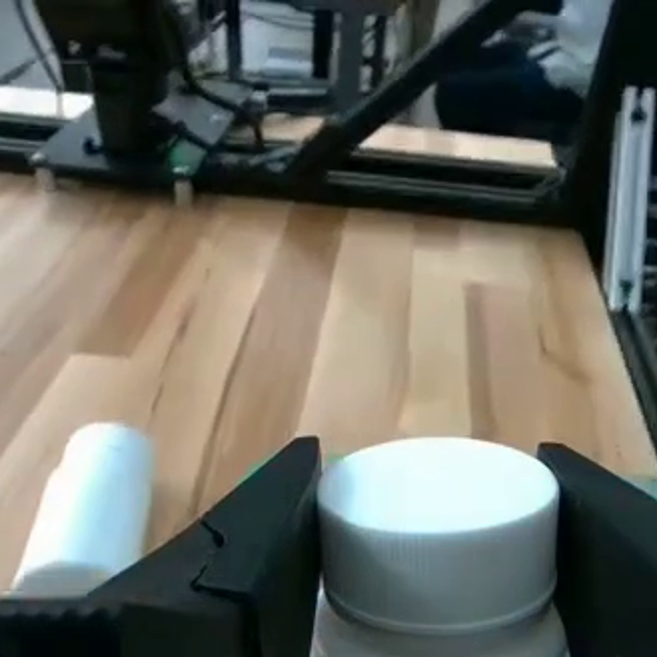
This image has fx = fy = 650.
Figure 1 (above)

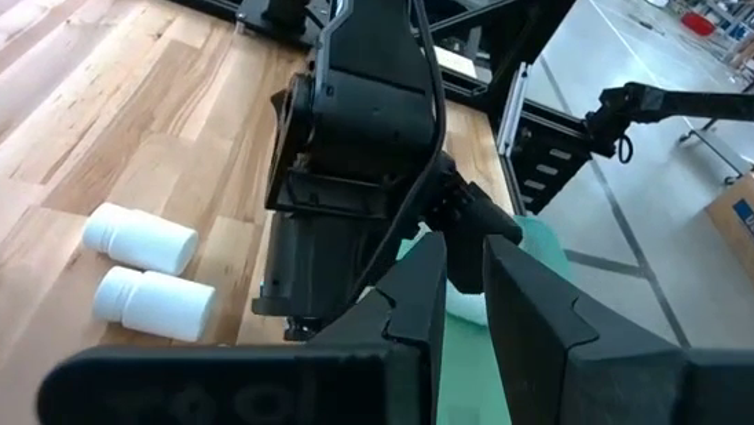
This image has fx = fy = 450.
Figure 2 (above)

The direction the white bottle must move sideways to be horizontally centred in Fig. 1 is left.
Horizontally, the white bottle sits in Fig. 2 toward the left.
